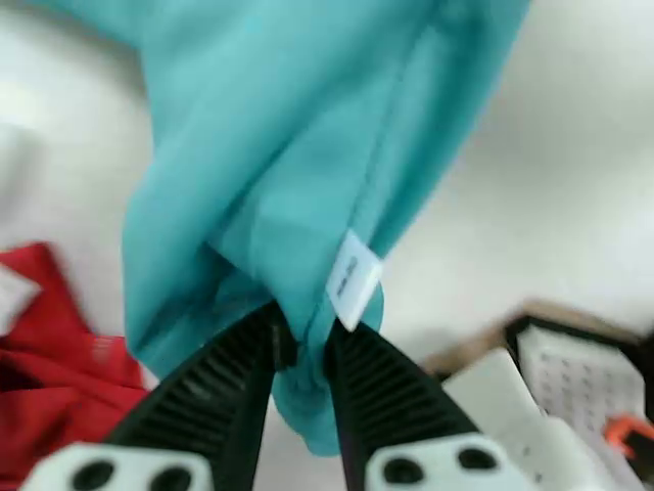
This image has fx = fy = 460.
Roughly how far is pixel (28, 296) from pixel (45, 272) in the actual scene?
0.015 m
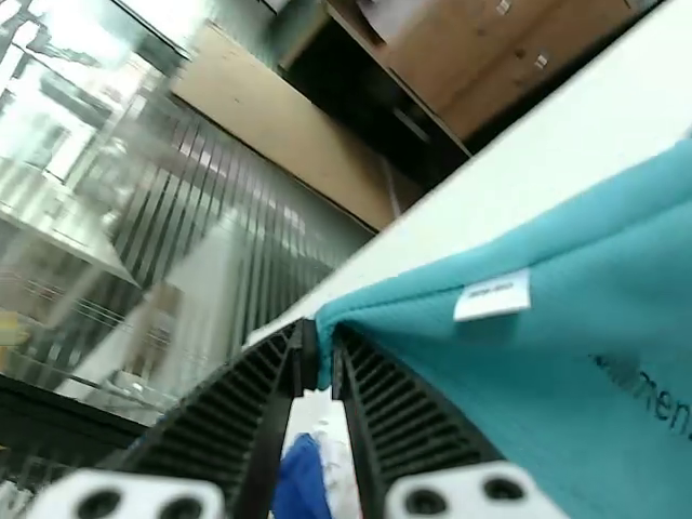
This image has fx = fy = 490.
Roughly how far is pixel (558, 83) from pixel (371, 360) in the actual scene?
1.471 m
